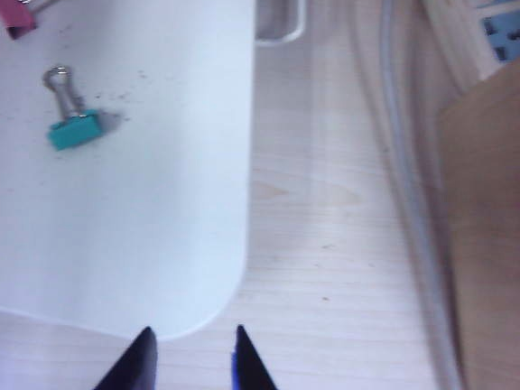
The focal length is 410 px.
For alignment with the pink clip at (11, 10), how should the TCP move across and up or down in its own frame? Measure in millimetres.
Move 123 millimetres left and 37 millimetres up.
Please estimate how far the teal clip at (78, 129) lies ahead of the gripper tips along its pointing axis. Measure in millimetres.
134 millimetres or so.
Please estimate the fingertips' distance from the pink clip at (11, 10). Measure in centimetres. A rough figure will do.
Estimated at 22 centimetres.
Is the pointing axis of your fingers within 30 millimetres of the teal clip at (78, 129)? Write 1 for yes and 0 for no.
0
